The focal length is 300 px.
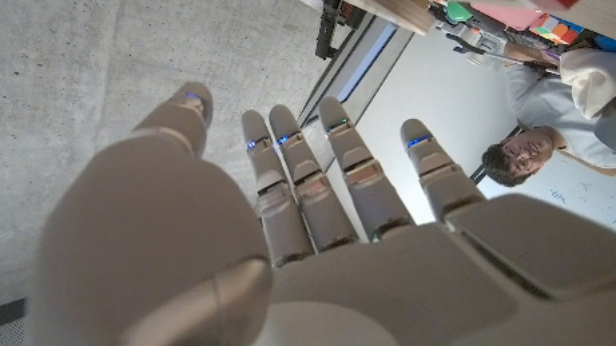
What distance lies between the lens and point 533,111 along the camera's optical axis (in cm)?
149.7

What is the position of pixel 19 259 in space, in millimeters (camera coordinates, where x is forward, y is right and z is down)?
(974, -1101, 307)

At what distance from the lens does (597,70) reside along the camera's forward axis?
1.858 feet

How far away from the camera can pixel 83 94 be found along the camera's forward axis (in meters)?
0.819

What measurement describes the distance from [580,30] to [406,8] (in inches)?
23.28

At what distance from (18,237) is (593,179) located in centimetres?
240.9

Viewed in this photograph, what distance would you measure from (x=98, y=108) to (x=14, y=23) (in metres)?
0.301

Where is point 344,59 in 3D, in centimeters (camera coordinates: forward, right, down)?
(80.7, 8.8, -27.8)

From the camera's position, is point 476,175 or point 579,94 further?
point 476,175

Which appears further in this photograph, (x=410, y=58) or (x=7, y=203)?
(x=410, y=58)

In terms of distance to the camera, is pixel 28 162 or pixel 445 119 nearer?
pixel 28 162

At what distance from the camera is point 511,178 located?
5.060ft

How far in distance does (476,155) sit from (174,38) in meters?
1.720

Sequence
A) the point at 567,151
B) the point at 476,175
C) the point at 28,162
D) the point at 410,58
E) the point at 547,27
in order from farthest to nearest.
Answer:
the point at 410,58, the point at 476,175, the point at 567,151, the point at 28,162, the point at 547,27

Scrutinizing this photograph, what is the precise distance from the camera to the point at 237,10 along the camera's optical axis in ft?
3.459

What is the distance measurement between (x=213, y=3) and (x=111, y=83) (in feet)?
1.385

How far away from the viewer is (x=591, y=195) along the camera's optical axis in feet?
5.168

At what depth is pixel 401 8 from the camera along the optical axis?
157 mm

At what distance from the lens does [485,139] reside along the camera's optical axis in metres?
1.854

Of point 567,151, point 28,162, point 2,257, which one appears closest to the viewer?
point 28,162

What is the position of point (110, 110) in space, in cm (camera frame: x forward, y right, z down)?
(91.0, -67.3, -19.6)

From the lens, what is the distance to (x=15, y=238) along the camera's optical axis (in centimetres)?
91.7

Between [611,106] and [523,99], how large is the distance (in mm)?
1072
